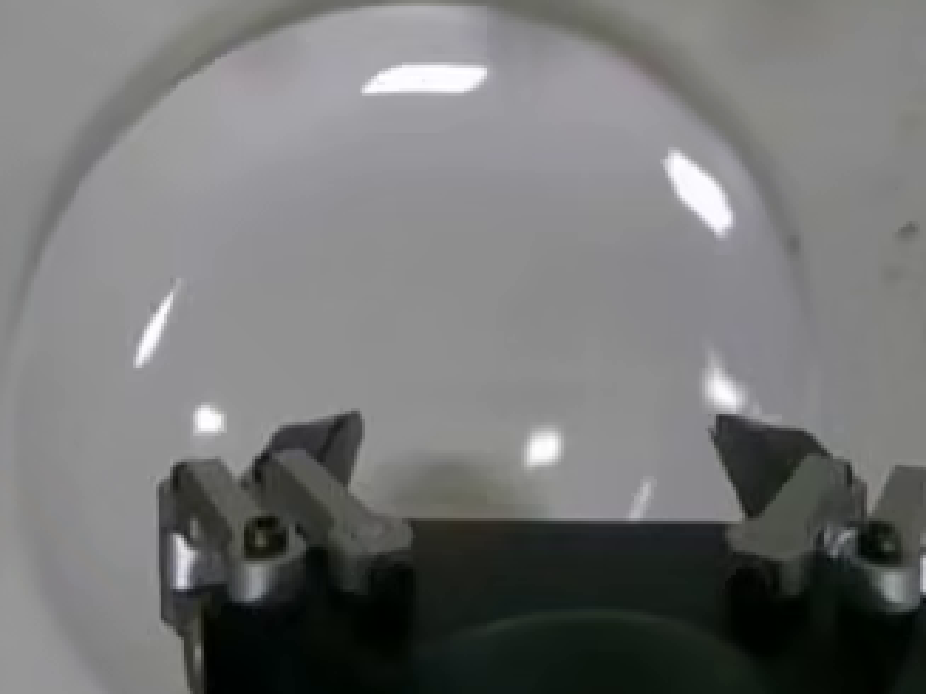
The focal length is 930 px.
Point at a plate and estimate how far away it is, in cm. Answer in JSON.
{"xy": [434, 259], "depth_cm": 38.5}
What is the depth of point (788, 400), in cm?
40.1
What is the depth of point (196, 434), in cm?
37.1
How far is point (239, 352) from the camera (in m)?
0.374
